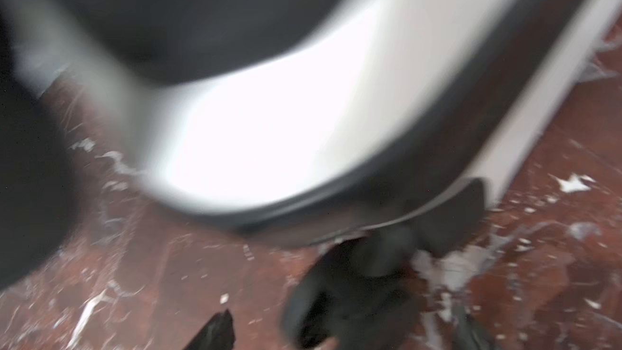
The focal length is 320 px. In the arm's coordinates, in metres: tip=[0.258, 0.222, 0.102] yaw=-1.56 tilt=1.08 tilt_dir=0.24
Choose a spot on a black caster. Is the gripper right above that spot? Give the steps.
Black caster: at (341, 310)
Spot straight below the gripper: (394, 341)
Offset right in the image: about -0.016 m
Offset up in the image: about 0.011 m
Image right, in the arm's axes = (cos(yaw), sin(yaw)) = (cos(-1.56), sin(-1.56)) = (0.011, -1.000)
Image up, in the arm's axes = (-sin(yaw), cos(yaw)) = (1.000, 0.011)
Move = offset right * image right + offset up * image up = -0.016 * (0.011, -1.000) + 0.011 * (1.000, 0.011) = (0.011, 0.016) m
New position = tip + move = (0.258, 0.222) + (0.011, 0.016) = (0.269, 0.238) m
Length of the move = sqrt(0.011^2 + 0.016^2) = 0.019 m
Lined up (within 0.02 m)? 0.019 < 0.02, so yes
